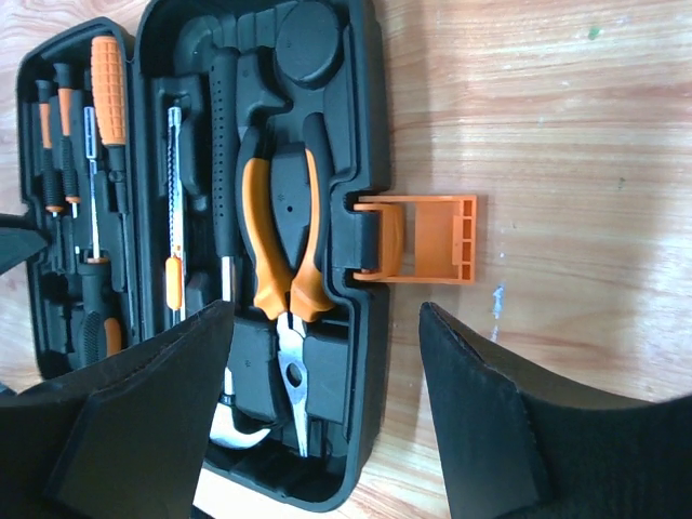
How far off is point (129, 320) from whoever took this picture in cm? About 27.9 cm from the camera.
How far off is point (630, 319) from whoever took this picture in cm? About 14.8 cm from the camera.
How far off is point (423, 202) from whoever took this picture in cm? About 18.1 cm from the camera.
